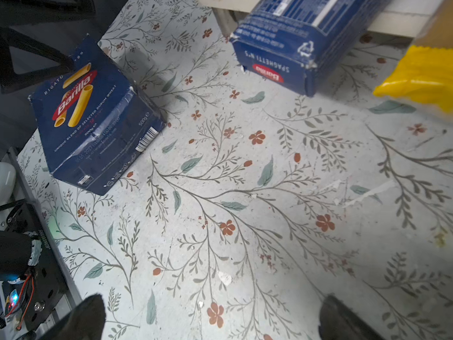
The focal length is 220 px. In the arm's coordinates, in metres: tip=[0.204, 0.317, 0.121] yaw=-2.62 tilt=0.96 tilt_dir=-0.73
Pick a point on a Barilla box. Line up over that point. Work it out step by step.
Barilla box: at (100, 121)
Going straight down, the gripper lands at: (267, 301)
Gap right in the image ≈ -0.158 m
Gap up in the image ≈ 0.171 m
Image right, in the arm's axes = (cos(yaw), sin(yaw)) = (cos(-2.62), sin(-2.62)) = (-0.867, -0.498)
Image up, in the arm's axes = (-sin(yaw), cos(yaw)) = (0.498, -0.867)
Move = gap right × image right + gap up × image up = -0.158 × (-0.867, -0.498) + 0.171 × (0.498, -0.867) = (0.222, -0.070) m
New position = tip + move = (0.204, 0.317) + (0.222, -0.070) = (0.426, 0.247) m
Length of the move = √(0.222² + (-0.070)²) = 0.233 m
Lined up already (within 0.02 m)? 0.233 ≥ 0.02, so no
